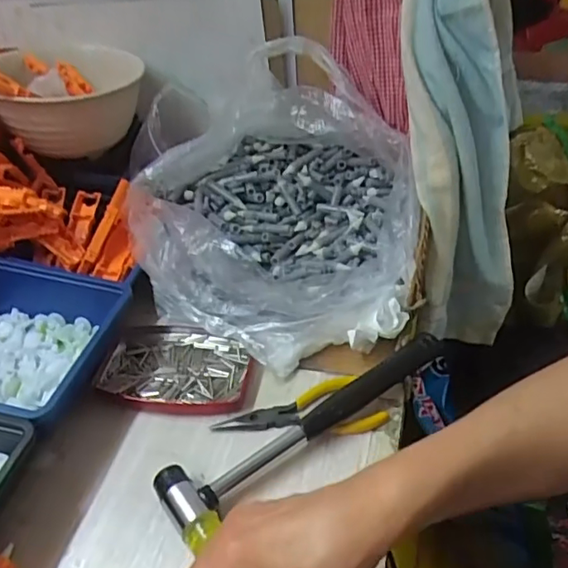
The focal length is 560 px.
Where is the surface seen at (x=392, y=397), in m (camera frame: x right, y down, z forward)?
(0.083, 0.087, 0.434)

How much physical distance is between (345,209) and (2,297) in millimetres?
329

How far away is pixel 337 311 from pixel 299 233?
5.05 inches

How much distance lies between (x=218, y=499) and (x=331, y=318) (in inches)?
6.64

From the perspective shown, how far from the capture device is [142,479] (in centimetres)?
39.0

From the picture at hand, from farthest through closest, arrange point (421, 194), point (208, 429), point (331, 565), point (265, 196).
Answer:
point (265, 196) → point (421, 194) → point (208, 429) → point (331, 565)

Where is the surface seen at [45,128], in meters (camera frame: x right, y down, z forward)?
(-0.233, -0.152, 0.551)

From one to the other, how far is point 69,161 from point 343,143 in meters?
0.289

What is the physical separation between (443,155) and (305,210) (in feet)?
0.530

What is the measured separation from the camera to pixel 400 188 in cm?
53.2

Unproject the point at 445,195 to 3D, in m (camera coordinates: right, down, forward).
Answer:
(0.135, -0.074, 0.472)

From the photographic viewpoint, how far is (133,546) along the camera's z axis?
0.356m

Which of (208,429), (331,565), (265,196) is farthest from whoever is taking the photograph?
(265,196)

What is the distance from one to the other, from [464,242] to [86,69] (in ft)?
1.520

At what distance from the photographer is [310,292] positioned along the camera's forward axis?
1.554ft

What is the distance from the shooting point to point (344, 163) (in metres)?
0.594

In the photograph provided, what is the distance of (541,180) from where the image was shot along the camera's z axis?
913 mm

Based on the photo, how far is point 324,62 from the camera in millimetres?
545

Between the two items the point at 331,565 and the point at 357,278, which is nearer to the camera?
the point at 331,565

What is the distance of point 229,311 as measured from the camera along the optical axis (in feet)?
1.549

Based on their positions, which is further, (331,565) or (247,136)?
(247,136)

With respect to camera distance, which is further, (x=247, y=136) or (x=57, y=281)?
(x=247, y=136)

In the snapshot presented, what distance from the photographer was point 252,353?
17.83 inches
